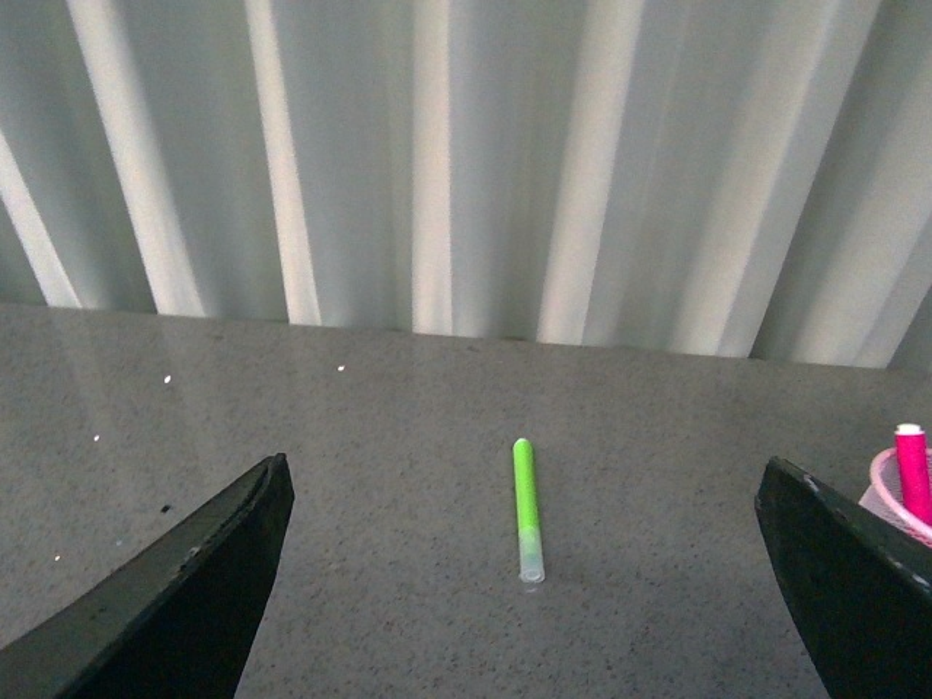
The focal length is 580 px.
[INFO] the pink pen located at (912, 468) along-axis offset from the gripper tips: 21.0 centimeters
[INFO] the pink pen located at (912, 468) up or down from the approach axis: down
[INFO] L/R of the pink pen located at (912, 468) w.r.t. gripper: right
